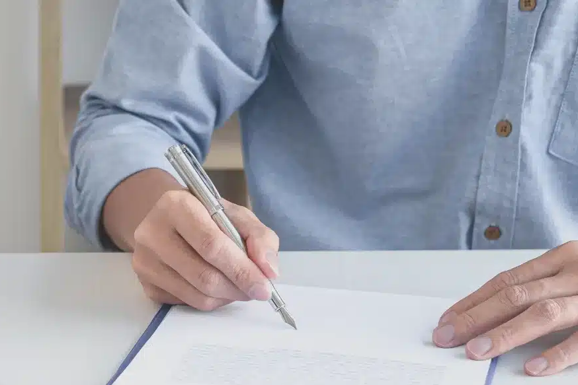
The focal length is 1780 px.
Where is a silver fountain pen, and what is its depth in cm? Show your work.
Location: (215, 209)
Edge pixels: (173, 146), (295, 327)
Apparent size = √((295 − 173)² + (327 − 146)²) = 218 px
Physical size ≈ 14.7 cm
Distance = focal length × physical size / apparent size = 1780 × 14.7 / 218 = 120.0 cm
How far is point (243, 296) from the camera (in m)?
1.19
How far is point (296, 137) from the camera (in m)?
1.57
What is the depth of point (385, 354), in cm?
111.5
